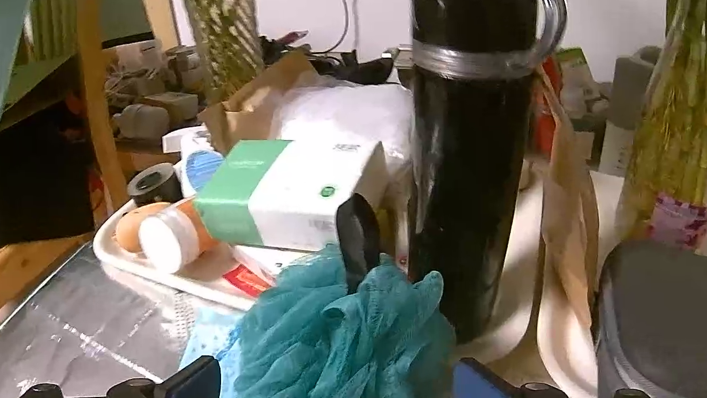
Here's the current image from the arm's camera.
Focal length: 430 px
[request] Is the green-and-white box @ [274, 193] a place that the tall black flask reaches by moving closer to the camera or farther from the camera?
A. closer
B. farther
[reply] B
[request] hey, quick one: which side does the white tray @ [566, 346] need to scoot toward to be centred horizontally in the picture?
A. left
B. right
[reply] A
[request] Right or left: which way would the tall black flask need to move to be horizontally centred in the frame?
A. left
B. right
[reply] A
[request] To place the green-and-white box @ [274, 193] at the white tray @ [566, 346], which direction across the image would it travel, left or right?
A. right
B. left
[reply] A
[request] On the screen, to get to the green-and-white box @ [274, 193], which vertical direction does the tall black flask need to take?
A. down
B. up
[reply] A
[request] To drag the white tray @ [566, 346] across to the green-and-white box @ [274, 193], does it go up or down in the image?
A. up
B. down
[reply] A
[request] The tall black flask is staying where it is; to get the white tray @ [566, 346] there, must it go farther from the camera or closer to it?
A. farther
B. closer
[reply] B
